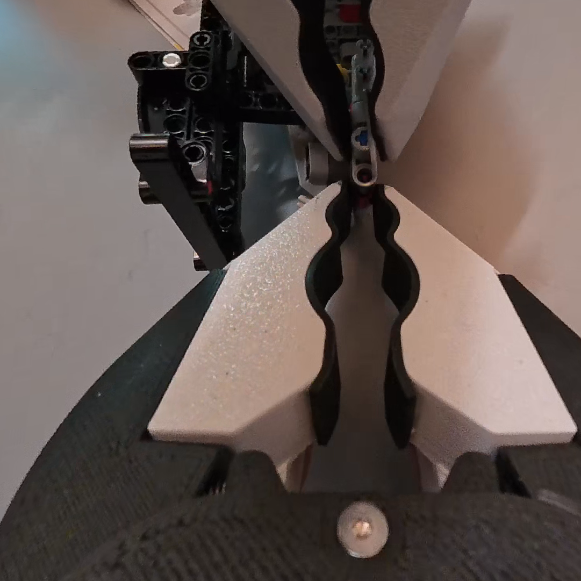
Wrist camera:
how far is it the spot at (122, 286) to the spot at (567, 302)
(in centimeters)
about 17.0 centimeters
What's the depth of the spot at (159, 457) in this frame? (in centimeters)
about 6.8 centimeters
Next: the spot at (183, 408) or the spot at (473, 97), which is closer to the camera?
the spot at (183, 408)
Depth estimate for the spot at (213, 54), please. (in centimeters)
about 12.7 centimeters
